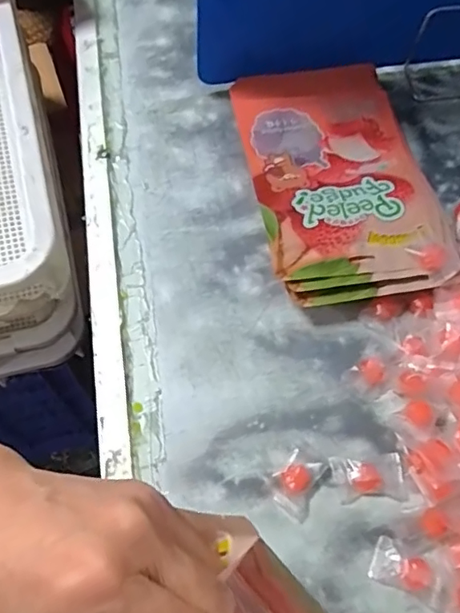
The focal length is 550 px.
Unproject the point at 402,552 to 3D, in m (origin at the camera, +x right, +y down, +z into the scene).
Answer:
(0.131, 0.187, 0.407)

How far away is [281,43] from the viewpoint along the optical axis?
63.6 cm

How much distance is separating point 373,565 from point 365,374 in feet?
0.49

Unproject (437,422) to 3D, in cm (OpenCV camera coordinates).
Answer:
(17.1, 9.6, 45.2)

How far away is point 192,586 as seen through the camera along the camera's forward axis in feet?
0.60

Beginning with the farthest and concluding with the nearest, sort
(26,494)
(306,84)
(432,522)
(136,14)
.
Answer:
(136,14)
(306,84)
(432,522)
(26,494)

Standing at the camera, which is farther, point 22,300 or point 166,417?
point 22,300

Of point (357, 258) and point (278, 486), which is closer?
point (278, 486)

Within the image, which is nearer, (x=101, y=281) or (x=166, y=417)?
(x=166, y=417)

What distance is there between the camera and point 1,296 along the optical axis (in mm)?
505

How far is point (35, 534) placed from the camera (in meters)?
0.18

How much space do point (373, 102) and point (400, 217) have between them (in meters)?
0.15

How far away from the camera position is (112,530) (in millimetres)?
175

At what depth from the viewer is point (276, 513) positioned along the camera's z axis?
41.8cm

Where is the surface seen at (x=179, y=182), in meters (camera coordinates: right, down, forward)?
(-0.050, -0.123, 0.554)

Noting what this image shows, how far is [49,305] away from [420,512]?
0.40 metres

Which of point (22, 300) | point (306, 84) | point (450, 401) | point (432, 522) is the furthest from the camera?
point (306, 84)

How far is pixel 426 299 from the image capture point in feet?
1.59

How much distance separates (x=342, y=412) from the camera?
455 millimetres

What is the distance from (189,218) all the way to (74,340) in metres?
0.21

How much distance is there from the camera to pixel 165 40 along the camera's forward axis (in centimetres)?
64.5

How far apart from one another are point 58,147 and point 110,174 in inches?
13.73

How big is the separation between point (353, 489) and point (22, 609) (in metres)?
0.30
